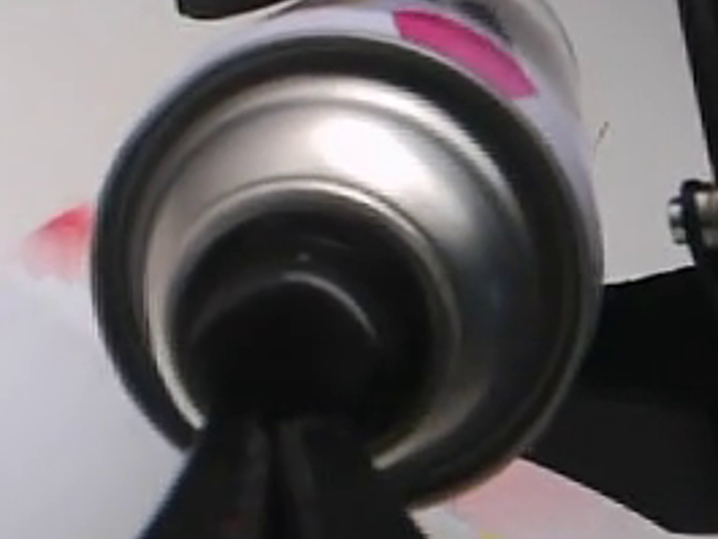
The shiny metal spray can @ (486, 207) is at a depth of 0.131 metres.
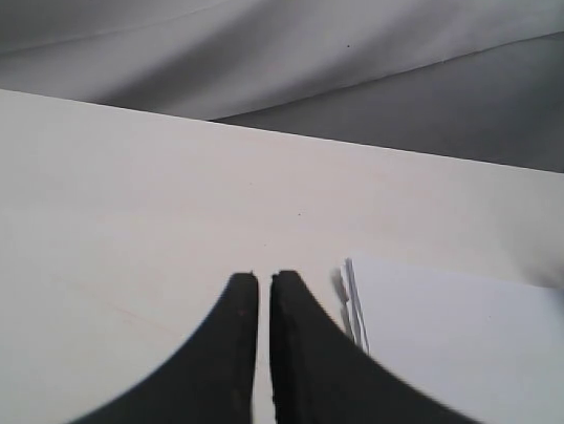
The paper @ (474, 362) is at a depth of 0.397 metres.
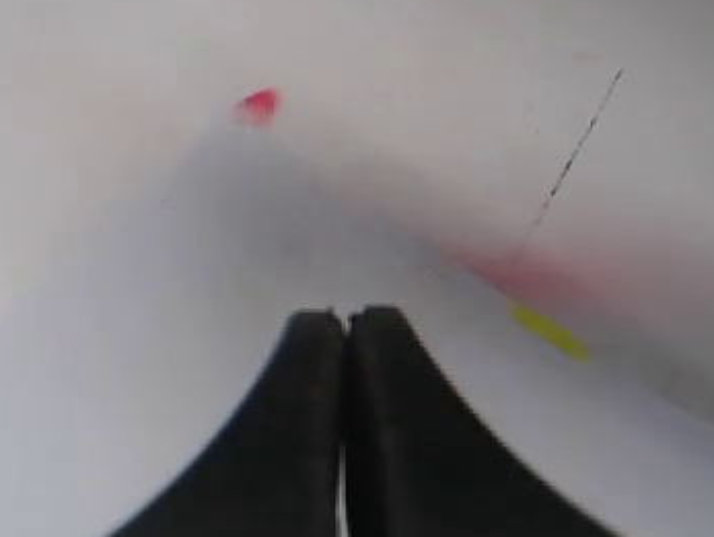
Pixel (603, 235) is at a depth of 0.440 metres.
